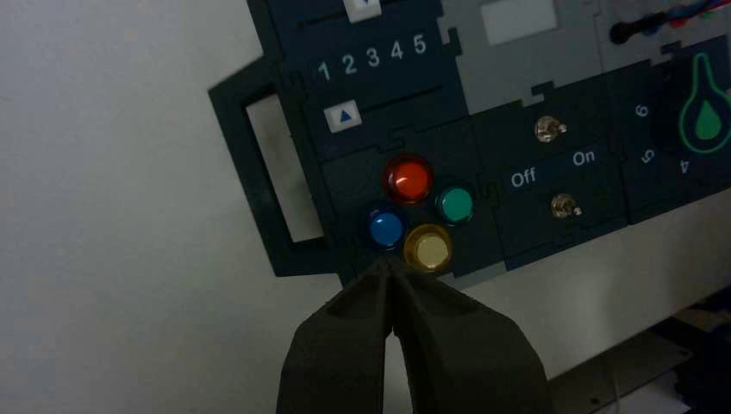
**How far does the camera sit from the adjacent yellow button seen at (428, 248) in cm?**
23.8

**What's the as-the-crow-flies distance from pixel (233, 98) to the adjacent yellow button seen at (428, 248) in cm?**
14.8

**need distance pixel (470, 190) to the blue button seen at (385, 228)
[cm]**
6.1

**From where this photo was taken, how far away is the blue button seen at (385, 228) in cm?**
23.1

**Where along the depth axis is pixel (74, 385), counting from the camera in cm?**
30.2

**Estimate the distance that separates pixel (264, 23) and pixel (61, 116). [cm]**
17.9

**Straight-line distance, pixel (74, 385) to pixel (256, 158) in cm?**
25.9

**Compute the depth of pixel (264, 23) in camera coordinates. [cm]**
21.1

